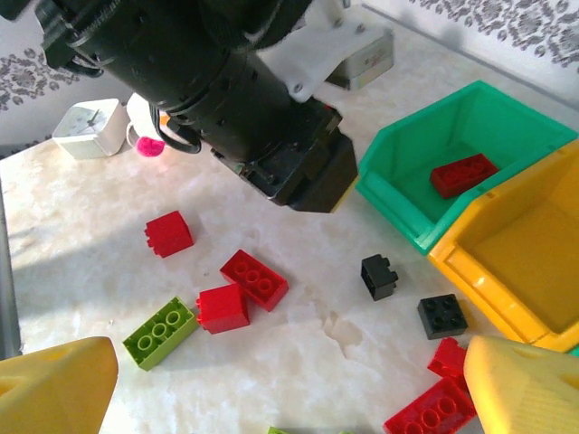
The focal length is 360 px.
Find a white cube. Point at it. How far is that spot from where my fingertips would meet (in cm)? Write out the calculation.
Where the fingertips would meet: at (292, 355), depth: about 9.3 cm
White cube: at (90, 127), depth: about 52.1 cm
Ahead = object depth - fingertip depth = 52.1 - 9.3 = 42.8 cm
Right of the fingertips: about -29.4 cm
Down from the fingertips: about -17.4 cm
Total distance = sqrt(ahead^2 + right^2 + down^2) = sqrt(42.8^2 + (-29.4)^2 + (-17.4)^2) = 54.8 cm
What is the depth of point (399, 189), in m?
0.416
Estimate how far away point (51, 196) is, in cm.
48.6
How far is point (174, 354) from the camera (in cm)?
33.5
